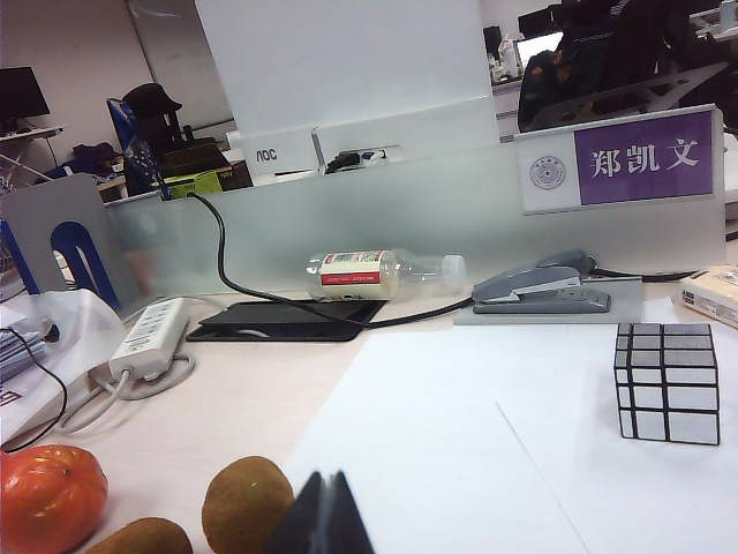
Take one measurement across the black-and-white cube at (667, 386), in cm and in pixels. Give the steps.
Physical size ≈ 7.7 cm
Edges: (667, 324), (667, 441)
Apparent size = 441 − 324 = 117 px
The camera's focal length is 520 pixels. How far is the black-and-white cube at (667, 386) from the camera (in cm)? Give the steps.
Depth = focal length × physical size / apparent size = 520 × 7.7 / 117 = 34.2 cm
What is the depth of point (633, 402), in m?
0.346
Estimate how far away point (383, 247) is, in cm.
70.3
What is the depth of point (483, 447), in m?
0.384
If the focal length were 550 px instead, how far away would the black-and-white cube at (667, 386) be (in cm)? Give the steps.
Depth = focal length × physical size / apparent size = 550 × 7.7 / 117 = 36.2 cm
